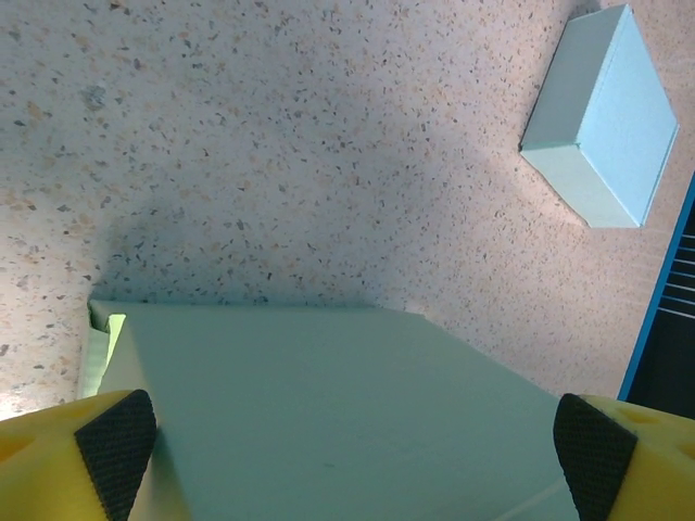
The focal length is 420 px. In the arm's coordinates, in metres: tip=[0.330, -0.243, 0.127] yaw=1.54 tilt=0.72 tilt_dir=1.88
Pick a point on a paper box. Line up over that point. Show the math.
Paper box: pixel (302, 413)
Going straight down, the gripper lands at: (183, 288)
Gap right in the image ≈ 0.001 m
Gap up in the image ≈ -0.013 m
Image right, in the arm's axes = (cos(yaw), sin(yaw)) = (cos(1.54), sin(1.54)) = (0.031, 1.000)
Image up, in the arm's axes = (-sin(yaw), cos(yaw)) = (-1.000, 0.031)
Move = gap right * image right + gap up * image up = 0.001 * (0.031, 1.000) + (-0.013) * (-1.000, 0.031) = (0.013, 0.001) m
New position = tip + move = (0.330, -0.243) + (0.013, 0.001) = (0.343, -0.242) m
Length of the move = sqrt(0.013^2 + 0.001^2) = 0.013 m
Lined up to begin with (within 0.02 m)? 0.013 < 0.02, so yes
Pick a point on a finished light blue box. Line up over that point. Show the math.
Finished light blue box: pixel (602, 129)
Going straight down, the gripper lands at: (183, 288)
Gap right in the image ≈ 0.274 m
Gap up in the image ≈ 0.071 m
Image right, in the arm's axes = (cos(yaw), sin(yaw)) = (cos(1.54), sin(1.54)) = (0.031, 1.000)
Image up, in the arm's axes = (-sin(yaw), cos(yaw)) = (-1.000, 0.031)
Move = gap right * image right + gap up * image up = 0.274 * (0.031, 1.000) + 0.071 * (-1.000, 0.031) = (-0.063, 0.276) m
New position = tip + move = (0.330, -0.243) + (-0.063, 0.276) = (0.267, 0.033) m
Length of the move = sqrt((-0.063)^2 + 0.276^2) = 0.283 m
Lined up to begin with (within 0.02 m)? 0.283 >= 0.02, so no
